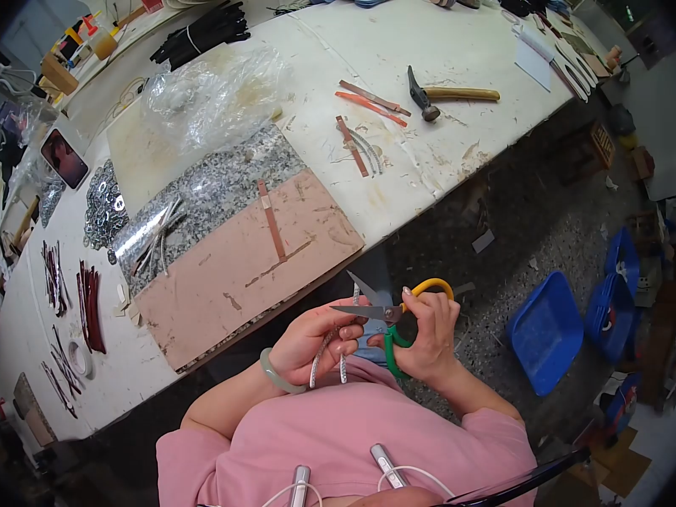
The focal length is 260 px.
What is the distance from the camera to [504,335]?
3.769 ft

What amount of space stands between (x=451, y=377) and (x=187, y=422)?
0.374 m

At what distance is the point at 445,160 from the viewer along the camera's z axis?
0.430 metres

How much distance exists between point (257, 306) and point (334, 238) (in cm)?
15.0

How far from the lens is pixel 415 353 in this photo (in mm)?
294

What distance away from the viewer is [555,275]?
42.42 inches

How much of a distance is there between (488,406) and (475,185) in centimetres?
94.9

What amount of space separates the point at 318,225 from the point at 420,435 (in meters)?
0.302

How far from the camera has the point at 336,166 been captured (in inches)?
16.44

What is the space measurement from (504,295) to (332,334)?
1.236m

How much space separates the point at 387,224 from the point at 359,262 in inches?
3.48

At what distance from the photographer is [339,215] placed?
15.02 inches

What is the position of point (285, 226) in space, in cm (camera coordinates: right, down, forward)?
(-7.6, -3.9, 37.4)

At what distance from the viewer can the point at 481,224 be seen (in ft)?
3.841

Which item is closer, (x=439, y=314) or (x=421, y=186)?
(x=439, y=314)

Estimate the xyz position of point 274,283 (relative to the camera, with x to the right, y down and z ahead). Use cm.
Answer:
(-9.2, 4.3, 36.8)

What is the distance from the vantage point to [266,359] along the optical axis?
0.274 metres

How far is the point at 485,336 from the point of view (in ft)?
3.711

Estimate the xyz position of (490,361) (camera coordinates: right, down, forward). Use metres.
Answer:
(0.804, 0.572, 1.124)
